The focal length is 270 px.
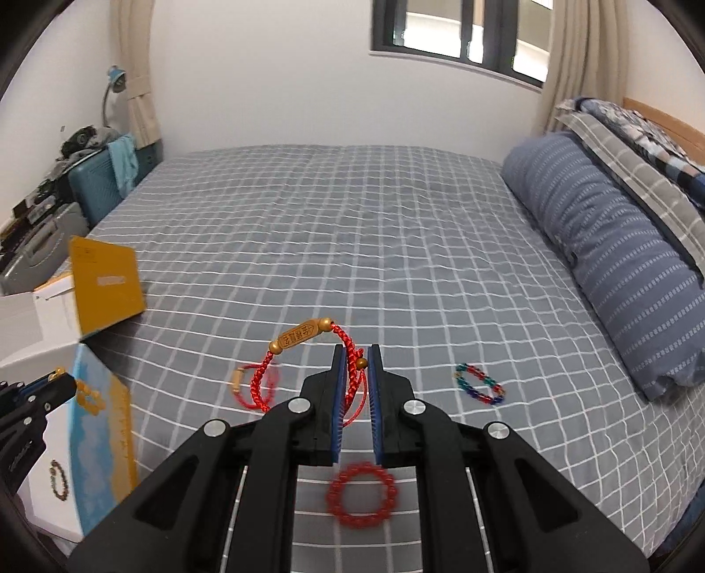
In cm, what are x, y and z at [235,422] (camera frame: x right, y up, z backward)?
(-14.1, -15.5, -25.9)

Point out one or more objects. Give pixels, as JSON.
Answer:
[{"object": "red bead ring", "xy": [362, 495]}, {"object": "braided red bracelet", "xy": [309, 353]}]

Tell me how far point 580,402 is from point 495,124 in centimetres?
101.2

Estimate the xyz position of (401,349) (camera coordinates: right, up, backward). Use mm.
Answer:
(56, -84, -360)

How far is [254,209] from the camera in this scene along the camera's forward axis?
0.66 metres

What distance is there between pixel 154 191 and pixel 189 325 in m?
0.77

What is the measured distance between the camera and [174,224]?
60.7 cm

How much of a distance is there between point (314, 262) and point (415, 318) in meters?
0.21

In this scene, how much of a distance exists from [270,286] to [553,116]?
1.09 meters

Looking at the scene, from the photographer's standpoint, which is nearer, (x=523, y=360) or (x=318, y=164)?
(x=523, y=360)

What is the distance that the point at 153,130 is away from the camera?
0.78 metres

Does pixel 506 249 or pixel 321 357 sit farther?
pixel 506 249

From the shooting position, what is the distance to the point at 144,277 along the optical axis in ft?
1.45

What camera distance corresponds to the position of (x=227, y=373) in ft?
1.02

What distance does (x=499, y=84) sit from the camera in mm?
721

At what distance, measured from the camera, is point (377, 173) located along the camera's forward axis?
79.0cm

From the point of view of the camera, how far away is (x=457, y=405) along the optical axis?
0.29m

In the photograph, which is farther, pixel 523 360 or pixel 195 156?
pixel 195 156
